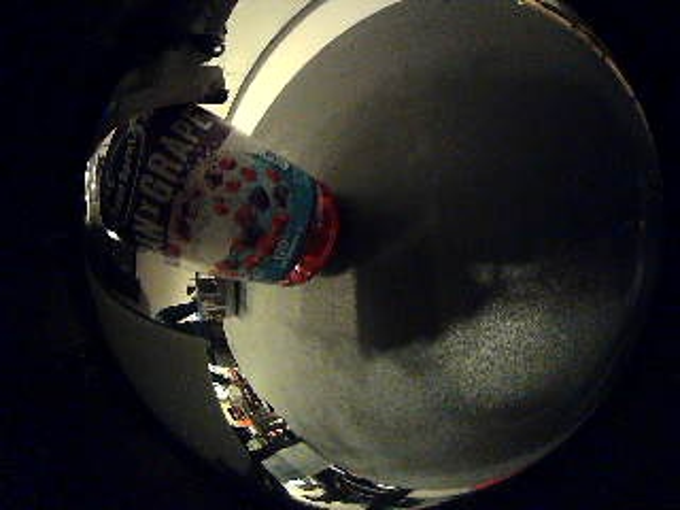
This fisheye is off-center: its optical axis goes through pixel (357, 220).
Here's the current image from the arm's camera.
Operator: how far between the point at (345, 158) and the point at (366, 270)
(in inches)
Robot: 3.2
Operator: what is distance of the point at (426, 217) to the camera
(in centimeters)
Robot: 7.1
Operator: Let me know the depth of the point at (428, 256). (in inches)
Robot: 2.6
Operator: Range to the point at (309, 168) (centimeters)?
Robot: 14.7
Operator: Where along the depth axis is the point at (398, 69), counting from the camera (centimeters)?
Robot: 11.0
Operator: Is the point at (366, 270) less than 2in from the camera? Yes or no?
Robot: no
